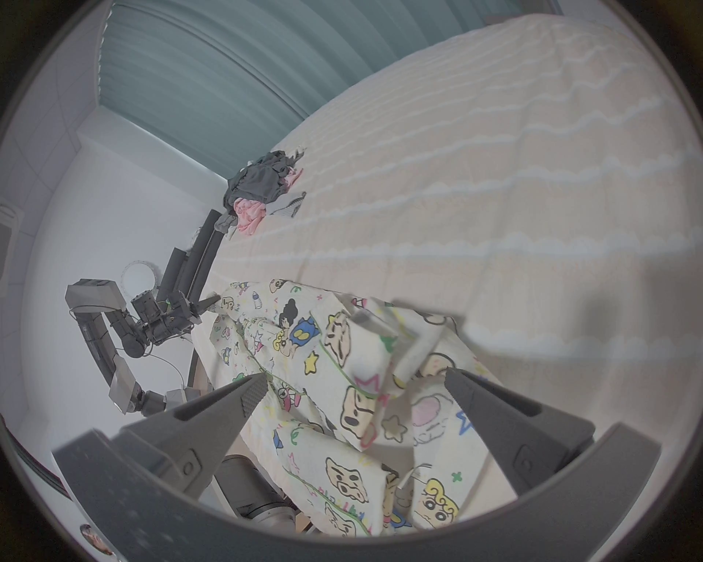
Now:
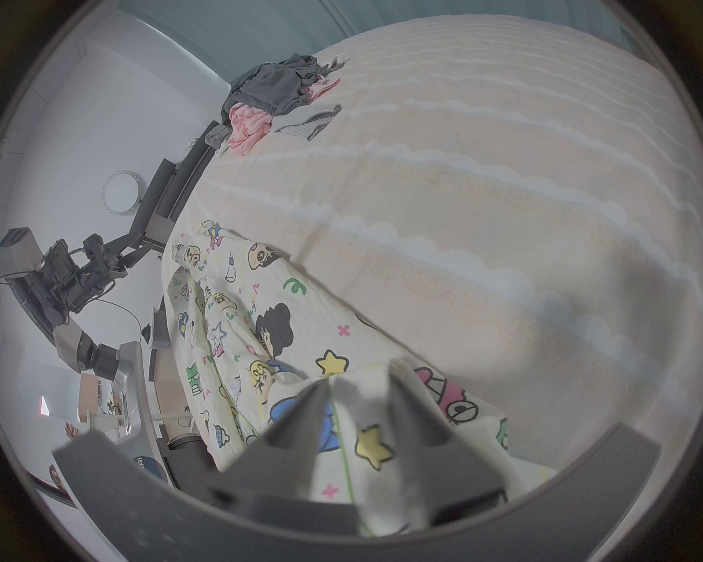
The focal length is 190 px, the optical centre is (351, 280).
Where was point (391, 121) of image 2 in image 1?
[331, 196]
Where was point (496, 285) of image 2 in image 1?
[374, 253]
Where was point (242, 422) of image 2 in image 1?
[275, 381]
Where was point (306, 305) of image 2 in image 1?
[302, 294]
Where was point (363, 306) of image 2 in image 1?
[327, 285]
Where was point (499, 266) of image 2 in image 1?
[375, 245]
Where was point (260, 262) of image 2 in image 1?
[277, 287]
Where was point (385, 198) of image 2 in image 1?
[330, 237]
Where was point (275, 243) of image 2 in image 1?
[284, 278]
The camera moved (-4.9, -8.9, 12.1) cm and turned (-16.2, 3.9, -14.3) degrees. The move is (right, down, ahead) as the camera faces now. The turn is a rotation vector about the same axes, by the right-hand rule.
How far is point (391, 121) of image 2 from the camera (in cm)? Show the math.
In image 1: (331, 196)
Lens distortion: too large to triangulate
Depth ≈ 15.8 cm
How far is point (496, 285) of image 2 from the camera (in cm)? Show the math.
In image 1: (374, 253)
Lens distortion: too large to triangulate
Depth ≈ 8.6 cm
